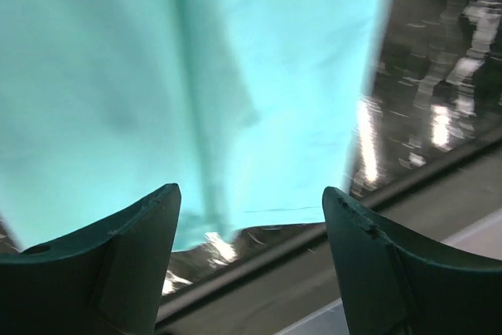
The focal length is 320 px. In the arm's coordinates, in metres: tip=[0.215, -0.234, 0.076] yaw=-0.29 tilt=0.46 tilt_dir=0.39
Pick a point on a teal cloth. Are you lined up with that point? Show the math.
Teal cloth: at (207, 70)
Spot straight below the gripper: (215, 131)
Gap right in the picture ≈ -0.002 m
Gap up in the picture ≈ 0.039 m
Picture right, in the arm's axes = (cos(yaw), sin(yaw)) = (cos(-0.29), sin(-0.29)) = (0.958, -0.286)
Picture up, in the arm's axes = (-sin(yaw), cos(yaw)) = (0.286, 0.958)
Move = gap right · picture right + gap up · picture up = -0.002 · (0.958, -0.286) + 0.039 · (0.286, 0.958) = (0.009, 0.038) m
Target = tip + move = (0.215, -0.234) + (0.009, 0.038) = (0.224, -0.196) m
Length of the move = √(0.009² + 0.038²) = 0.039 m
Lined up (within 0.02 m)? 0.039 ≥ 0.02, so no
